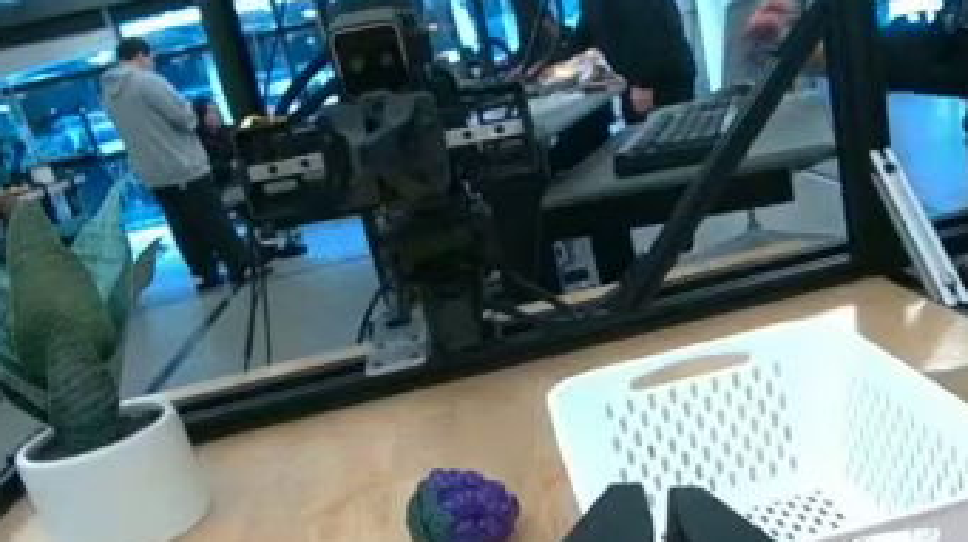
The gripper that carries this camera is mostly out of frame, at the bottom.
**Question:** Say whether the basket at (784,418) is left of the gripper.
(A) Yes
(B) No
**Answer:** (B) No

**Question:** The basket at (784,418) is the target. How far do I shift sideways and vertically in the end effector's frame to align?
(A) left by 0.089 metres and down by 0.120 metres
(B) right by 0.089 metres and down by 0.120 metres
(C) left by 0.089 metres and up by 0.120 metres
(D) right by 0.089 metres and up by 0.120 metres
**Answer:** (B) right by 0.089 metres and down by 0.120 metres

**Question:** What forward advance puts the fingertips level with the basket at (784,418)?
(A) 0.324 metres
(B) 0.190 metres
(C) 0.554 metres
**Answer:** (A) 0.324 metres

